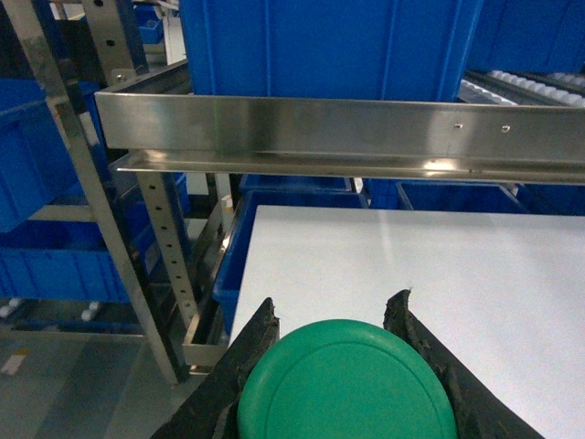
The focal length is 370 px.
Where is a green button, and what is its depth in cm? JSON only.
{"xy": [345, 384], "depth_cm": 6.7}
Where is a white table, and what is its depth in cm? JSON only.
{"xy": [430, 265], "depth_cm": 46.8}
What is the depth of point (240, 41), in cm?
39.8
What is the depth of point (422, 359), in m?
0.070
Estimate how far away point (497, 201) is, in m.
1.104
